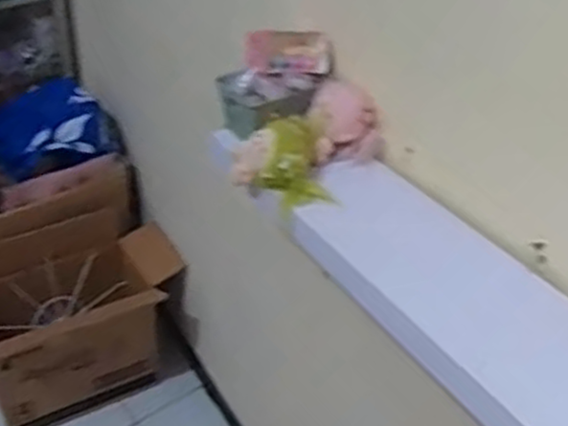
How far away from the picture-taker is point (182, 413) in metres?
1.852

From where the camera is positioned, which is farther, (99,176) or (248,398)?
(248,398)

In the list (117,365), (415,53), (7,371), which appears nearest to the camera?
(415,53)

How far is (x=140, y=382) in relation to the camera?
182.8 centimetres

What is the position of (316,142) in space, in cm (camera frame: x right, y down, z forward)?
(4.1, -8.9, 93.2)

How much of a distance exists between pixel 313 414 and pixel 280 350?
17.6cm

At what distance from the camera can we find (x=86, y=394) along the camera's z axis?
1.752 m

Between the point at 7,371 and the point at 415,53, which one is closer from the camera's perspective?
the point at 415,53

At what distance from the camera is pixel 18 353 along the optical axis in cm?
156.5

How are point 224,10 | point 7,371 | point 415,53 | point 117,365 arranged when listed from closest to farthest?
1. point 415,53
2. point 7,371
3. point 117,365
4. point 224,10

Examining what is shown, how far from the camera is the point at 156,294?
5.414ft

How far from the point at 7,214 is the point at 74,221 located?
15.2cm

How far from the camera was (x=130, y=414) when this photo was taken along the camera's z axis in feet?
5.898

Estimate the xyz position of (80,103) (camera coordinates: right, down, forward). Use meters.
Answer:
(-0.473, -0.255, 1.727)

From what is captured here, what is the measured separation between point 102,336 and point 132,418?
24.9 cm

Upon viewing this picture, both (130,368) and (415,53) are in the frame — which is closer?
(415,53)

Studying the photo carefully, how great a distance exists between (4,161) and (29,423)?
1.971ft

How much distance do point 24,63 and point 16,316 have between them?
64.0 centimetres

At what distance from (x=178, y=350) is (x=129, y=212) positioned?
360 millimetres

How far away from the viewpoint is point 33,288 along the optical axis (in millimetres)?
1742

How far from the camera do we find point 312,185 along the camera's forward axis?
0.897m

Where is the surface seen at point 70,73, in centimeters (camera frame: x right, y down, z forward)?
(-57.0, -37.4, 197.7)

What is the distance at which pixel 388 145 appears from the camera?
95.3 cm
